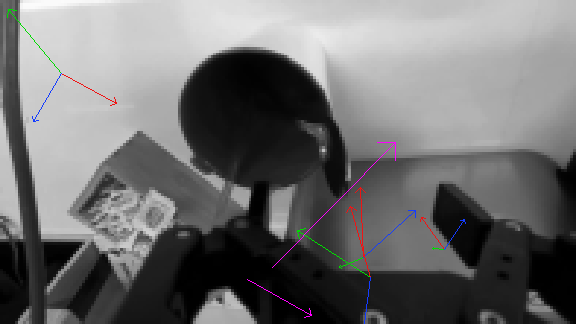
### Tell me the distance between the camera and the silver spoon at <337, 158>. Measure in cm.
Roughly 16.1 cm.

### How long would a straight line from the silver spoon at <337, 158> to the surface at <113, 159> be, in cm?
Roughly 22.7 cm.

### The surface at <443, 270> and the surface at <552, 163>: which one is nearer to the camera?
The surface at <443, 270>.

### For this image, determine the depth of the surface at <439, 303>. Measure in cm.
Roughly 8.4 cm.

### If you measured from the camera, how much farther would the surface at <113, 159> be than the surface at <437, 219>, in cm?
Roughly 13.8 cm.

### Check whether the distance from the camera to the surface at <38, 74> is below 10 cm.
No.

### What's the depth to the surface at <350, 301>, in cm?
Roughly 7.4 cm.

